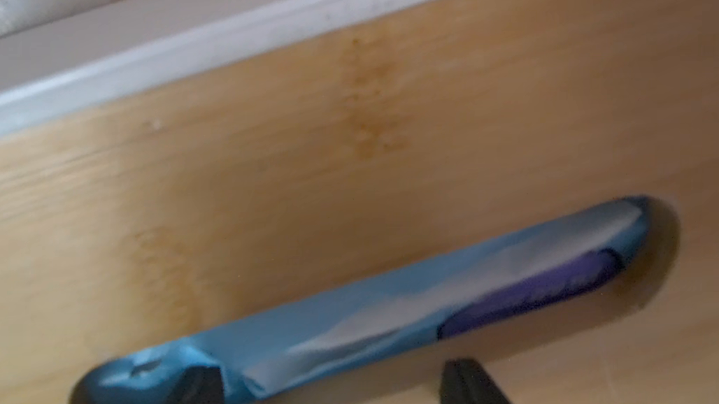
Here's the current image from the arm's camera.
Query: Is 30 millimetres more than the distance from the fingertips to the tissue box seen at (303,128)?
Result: No
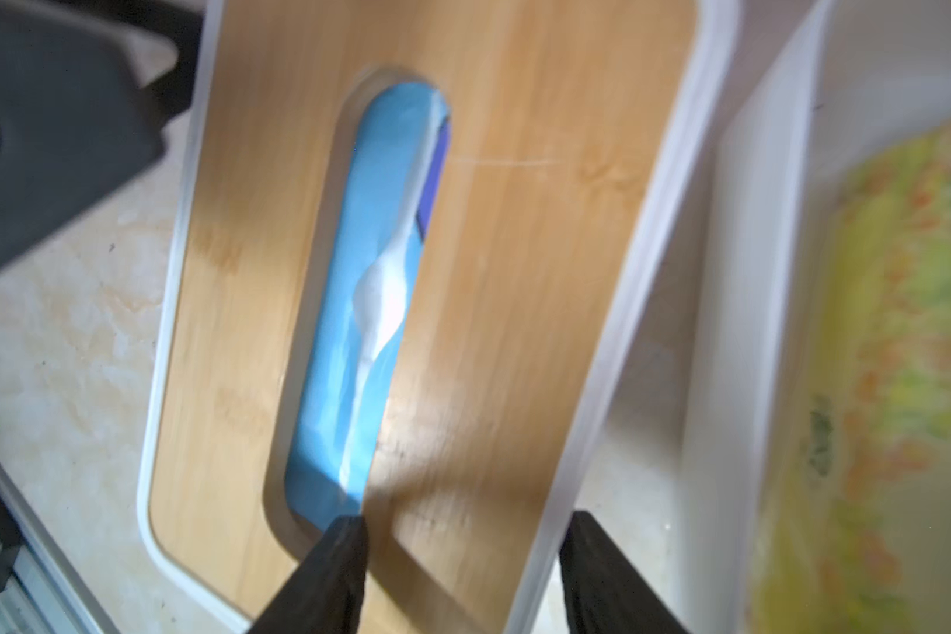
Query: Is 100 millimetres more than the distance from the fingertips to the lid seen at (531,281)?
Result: Yes
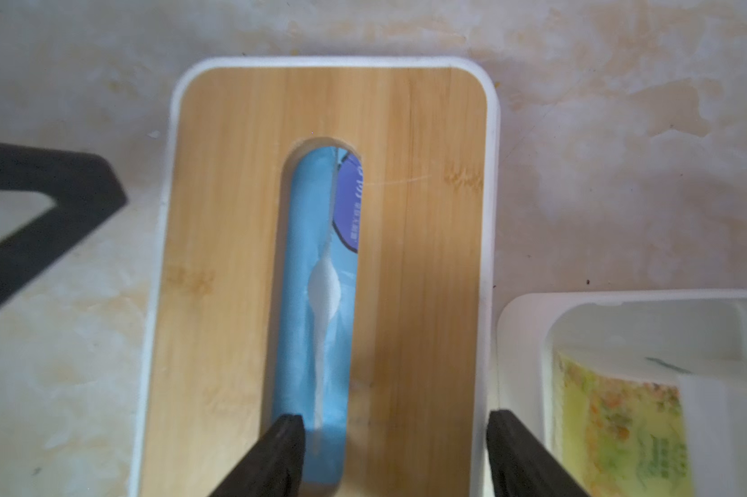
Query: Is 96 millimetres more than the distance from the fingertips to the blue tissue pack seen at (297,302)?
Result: Yes
